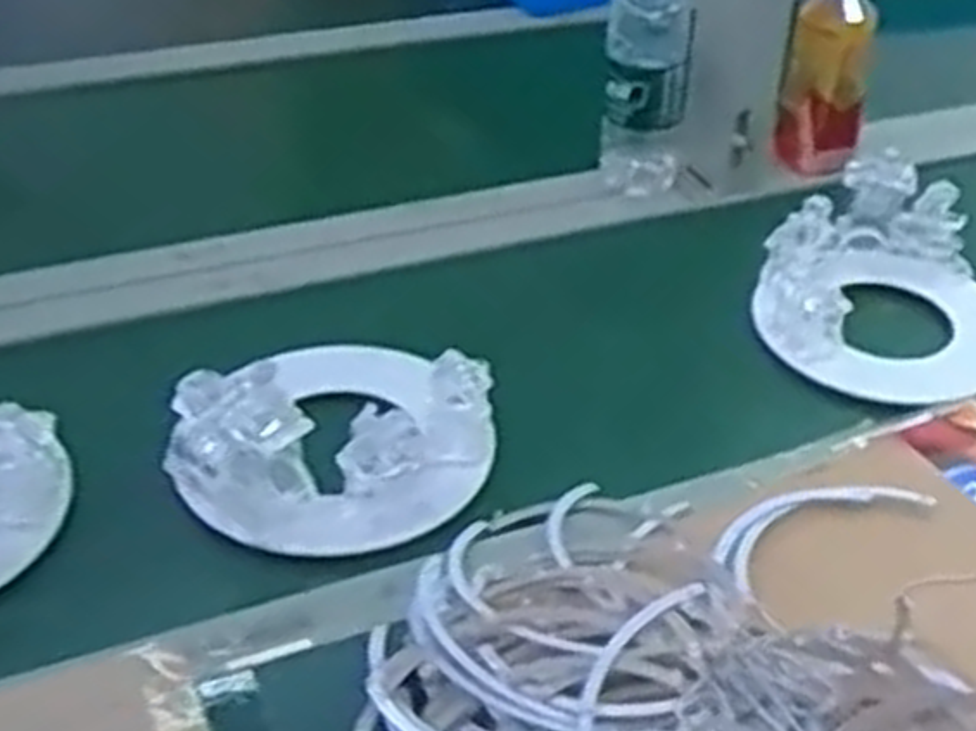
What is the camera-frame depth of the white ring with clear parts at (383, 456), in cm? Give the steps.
Edges: (165, 452), (496, 450)
Physical span parallel to the image plane ≈ 20.5 cm
Span in the image = √((496 - 165)² + (452 - 450)²) = 331 px
Focal length ≈ 1350 px
Distance from the camera = focal length × physical span / span in the image = 1350 × 20.5 / 331 = 83.6 cm
